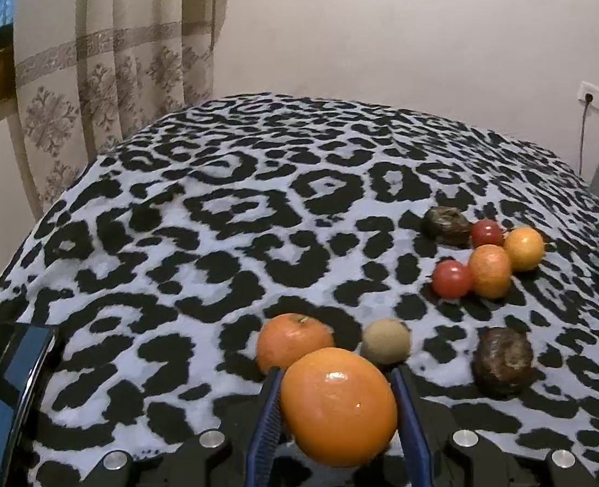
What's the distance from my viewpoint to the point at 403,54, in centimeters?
103.4 cm
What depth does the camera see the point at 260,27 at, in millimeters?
1062 mm
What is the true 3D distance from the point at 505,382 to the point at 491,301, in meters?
0.081 m
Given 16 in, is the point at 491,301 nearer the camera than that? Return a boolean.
True
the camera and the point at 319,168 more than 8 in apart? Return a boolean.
True
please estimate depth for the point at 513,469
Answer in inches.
2.0 in
